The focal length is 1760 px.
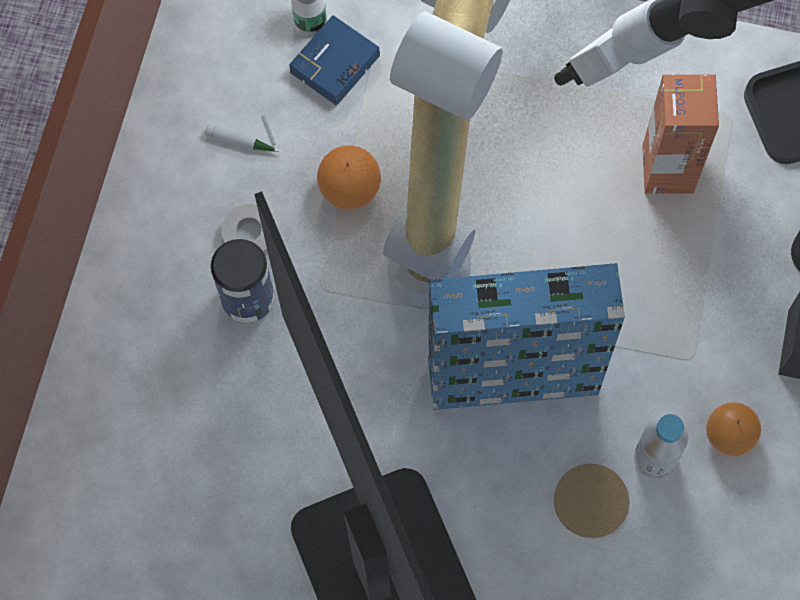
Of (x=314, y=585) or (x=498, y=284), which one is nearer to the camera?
(x=498, y=284)

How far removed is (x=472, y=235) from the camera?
209.3 cm

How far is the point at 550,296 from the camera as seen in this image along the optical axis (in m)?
1.859

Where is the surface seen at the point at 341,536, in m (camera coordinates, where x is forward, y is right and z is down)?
(2.067, -0.069, 0.277)

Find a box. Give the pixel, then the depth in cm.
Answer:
[680, 133], 204.4 cm

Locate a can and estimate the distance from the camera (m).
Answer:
(242, 280), 2.054 m

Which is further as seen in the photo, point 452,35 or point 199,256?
point 199,256

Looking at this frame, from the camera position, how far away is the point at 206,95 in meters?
2.267

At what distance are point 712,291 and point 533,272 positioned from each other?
39.0 centimetres

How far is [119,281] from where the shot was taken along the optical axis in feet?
7.169

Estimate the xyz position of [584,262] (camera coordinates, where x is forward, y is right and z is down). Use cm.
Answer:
(218.5, 22.9, -4.6)

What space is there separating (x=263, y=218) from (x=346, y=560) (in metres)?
0.541

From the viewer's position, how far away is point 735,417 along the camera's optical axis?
6.753 ft

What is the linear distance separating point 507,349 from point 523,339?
0.035m

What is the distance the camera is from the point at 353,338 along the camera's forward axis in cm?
215.7

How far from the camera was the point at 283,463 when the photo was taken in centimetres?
210.7

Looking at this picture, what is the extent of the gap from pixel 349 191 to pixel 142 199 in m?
0.271

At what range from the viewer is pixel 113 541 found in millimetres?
2078

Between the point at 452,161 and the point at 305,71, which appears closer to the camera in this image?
the point at 452,161
